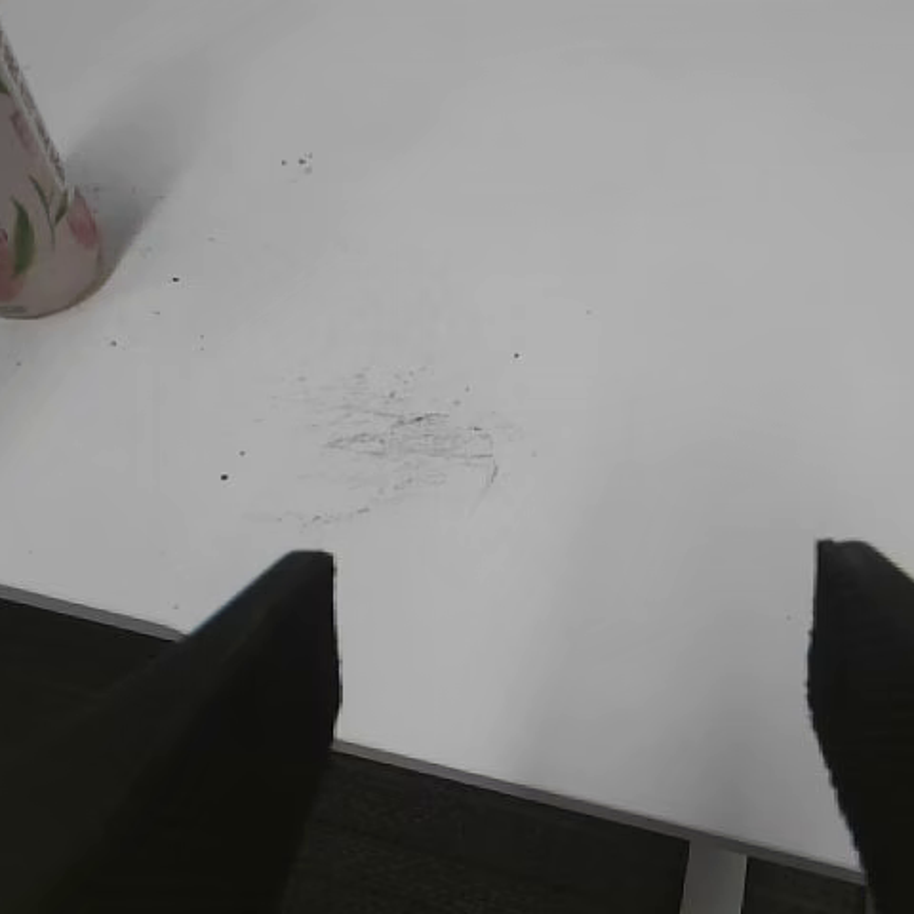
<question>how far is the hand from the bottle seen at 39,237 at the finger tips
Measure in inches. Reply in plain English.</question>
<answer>Straight-line range from the fingertips to the bottle seen at 39,237: 15.1 inches.</answer>
